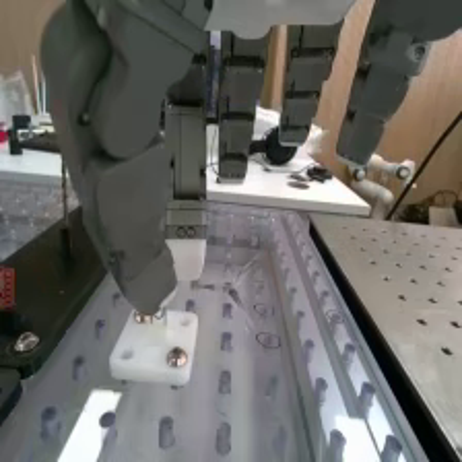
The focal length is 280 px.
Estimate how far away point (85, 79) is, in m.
0.06
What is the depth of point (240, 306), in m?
0.19
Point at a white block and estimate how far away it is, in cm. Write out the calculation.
Location: (141, 353)
Opposite edges: (118, 342), (194, 349)
Size in pixels = sqrt((194 - 118)^2 + (349 - 342)^2) = 76 px
Actual size: about 3.9 cm
Depth = focal length * actual size / size in pixels = 280 * 3.9 / 76 = 14.4 cm
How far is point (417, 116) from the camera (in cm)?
260.9
